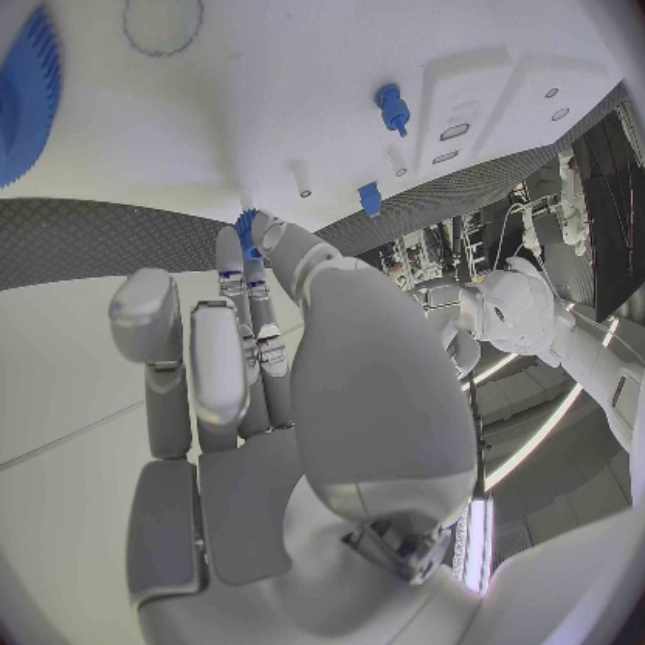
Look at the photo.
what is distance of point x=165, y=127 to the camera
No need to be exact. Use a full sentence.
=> Point x=165, y=127 sits 56 millimeters from the camera.
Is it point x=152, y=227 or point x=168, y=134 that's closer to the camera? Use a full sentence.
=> Of point x=168, y=134 and point x=152, y=227, the one nearer the lens is point x=168, y=134.
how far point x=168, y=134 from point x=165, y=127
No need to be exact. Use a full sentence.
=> The Euclidean distance from point x=168, y=134 to point x=165, y=127 measures 4 millimeters.
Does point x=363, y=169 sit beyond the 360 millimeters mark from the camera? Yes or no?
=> no
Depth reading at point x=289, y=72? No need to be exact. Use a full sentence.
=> Point x=289, y=72 appears at a camera distance of 58 millimeters.
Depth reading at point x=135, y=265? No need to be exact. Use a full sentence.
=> Point x=135, y=265 sits 156 millimeters from the camera.
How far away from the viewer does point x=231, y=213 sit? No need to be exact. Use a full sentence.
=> From where the picture was taken, point x=231, y=213 is about 153 millimeters away.
